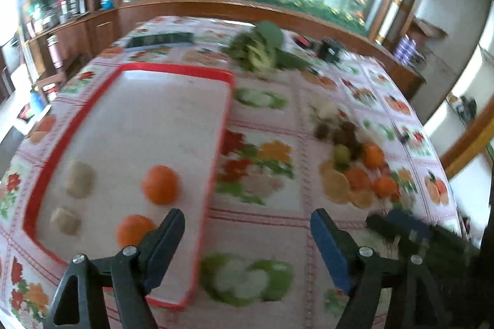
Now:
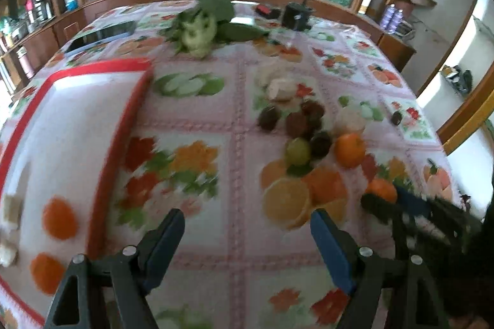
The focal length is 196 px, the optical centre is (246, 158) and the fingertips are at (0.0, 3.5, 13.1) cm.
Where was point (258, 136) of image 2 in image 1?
[314, 141]
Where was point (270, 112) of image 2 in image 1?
[323, 127]
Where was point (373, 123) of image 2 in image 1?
[387, 141]
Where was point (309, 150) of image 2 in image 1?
[350, 154]
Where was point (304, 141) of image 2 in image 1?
[347, 148]
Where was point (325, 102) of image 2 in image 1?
[354, 123]
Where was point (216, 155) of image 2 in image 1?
[289, 151]
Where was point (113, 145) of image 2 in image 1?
[220, 134]
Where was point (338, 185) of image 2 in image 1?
[365, 180]
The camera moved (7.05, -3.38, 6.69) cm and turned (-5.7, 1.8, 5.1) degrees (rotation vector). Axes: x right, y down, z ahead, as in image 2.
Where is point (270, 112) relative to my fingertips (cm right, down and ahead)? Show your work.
Same point in image 1: (323, 127)
Lens distortion: too large to triangulate
Estimated depth ≈ 18.6 cm
Right of the camera = (x − centre x) × depth ÷ focal length = (270 − 246) × 18.6 ÷ 196 = 2.3 cm
Down from the camera = (y − centre y) × depth ÷ focal length = (112 − 158) × 18.6 ÷ 196 = -4.4 cm
From the fingertips = (right, down, depth) − fingertips = (2.3, -4.4, 18.6) − (0.0, 3.5, 13.1) = (2.3, -7.9, 5.5) cm
Between the fingers? no
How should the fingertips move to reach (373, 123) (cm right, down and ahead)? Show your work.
Same point in image 1: (387, 141)
Lens distortion: too large to triangulate
Estimated depth ≈ 23.2 cm
Right of the camera ≈ 17.8 cm
Down from the camera ≈ -4.9 cm
From the fingertips = (right, down, depth) − fingertips = (17.8, -4.9, 23.2) − (0.0, 3.5, 13.1) = (17.8, -8.4, 10.1) cm
Between the fingers? no
